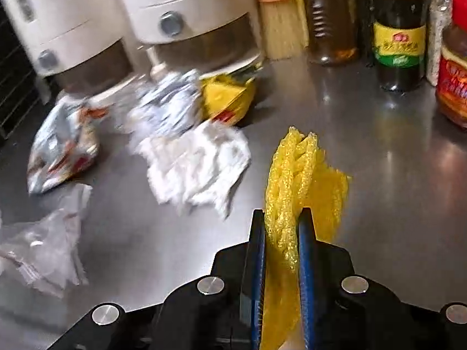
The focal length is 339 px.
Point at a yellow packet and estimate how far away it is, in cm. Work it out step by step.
Position in the image: (228, 95)
Edge pixels: (203, 97), (251, 104)
Size in the image = √((251 − 203)² + (104 − 97)²) = 49 px
Real size ≈ 4.4 cm
Distance = focal length × real size / size in the image = 339 × 4.4 / 49 = 30.4 cm
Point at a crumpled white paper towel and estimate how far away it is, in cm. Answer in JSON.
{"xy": [196, 167], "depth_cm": 26.2}
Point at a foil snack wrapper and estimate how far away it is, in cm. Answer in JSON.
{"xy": [63, 145], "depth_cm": 28.3}
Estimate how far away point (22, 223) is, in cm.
26.5
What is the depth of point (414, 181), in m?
0.24
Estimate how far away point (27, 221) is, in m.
0.27
